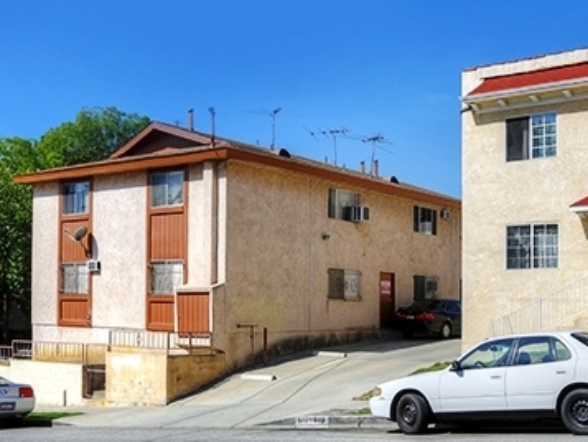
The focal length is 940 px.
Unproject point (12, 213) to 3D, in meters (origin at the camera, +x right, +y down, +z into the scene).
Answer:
(-12.01, -0.32, 41.53)

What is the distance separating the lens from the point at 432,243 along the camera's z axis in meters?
35.7

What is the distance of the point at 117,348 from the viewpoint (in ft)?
87.6

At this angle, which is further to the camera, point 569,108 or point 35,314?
point 35,314

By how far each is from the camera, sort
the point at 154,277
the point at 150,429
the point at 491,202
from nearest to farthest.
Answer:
the point at 150,429
the point at 491,202
the point at 154,277

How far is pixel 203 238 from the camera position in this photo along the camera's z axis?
27.3 metres

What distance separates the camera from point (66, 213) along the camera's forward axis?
1272 inches

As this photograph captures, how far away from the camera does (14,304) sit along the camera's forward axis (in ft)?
144

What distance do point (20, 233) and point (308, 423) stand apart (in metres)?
27.6

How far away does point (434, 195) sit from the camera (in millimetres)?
35250

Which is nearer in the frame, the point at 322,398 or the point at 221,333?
the point at 322,398

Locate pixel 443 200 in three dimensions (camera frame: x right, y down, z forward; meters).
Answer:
(5.75, -0.79, 35.68)

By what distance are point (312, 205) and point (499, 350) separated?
56.9 feet

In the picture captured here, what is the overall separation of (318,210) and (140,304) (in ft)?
20.6

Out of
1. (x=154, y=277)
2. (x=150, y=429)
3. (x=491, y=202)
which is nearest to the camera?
(x=150, y=429)

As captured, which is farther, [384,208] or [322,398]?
[384,208]

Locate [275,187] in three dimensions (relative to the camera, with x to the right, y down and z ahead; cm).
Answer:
(-54, -103, 2867)

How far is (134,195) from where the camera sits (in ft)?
98.2

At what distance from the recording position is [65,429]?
2061 centimetres

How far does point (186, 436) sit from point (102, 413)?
306 inches

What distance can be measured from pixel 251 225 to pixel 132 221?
14.4 ft

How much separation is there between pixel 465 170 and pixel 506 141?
4.30 feet

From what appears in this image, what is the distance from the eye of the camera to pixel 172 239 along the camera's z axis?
28.5m
